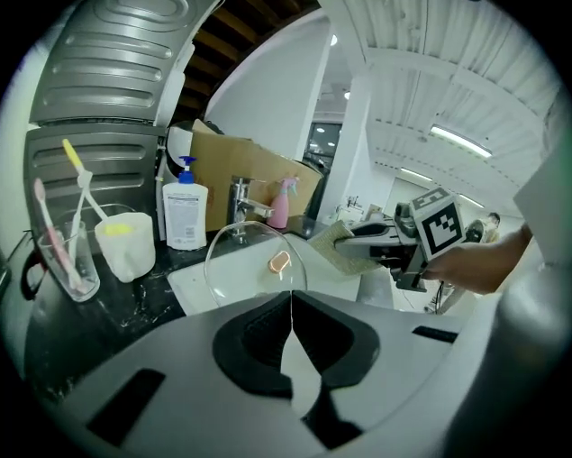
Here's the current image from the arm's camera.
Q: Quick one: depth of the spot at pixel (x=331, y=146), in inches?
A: 166.6 inches
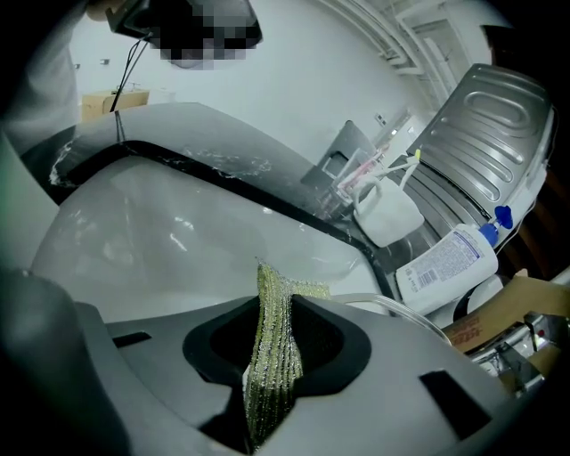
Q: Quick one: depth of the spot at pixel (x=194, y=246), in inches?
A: 4.3 inches
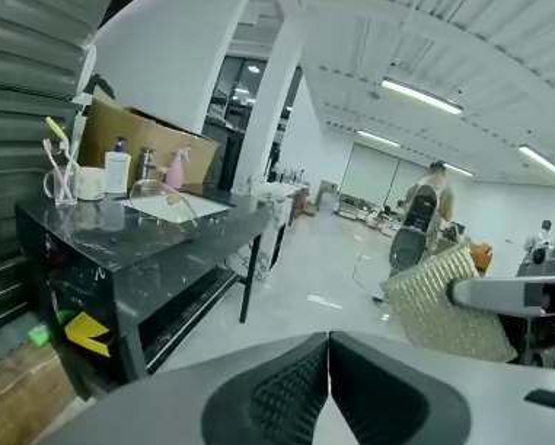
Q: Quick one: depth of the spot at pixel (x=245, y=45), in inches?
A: 160.7 inches
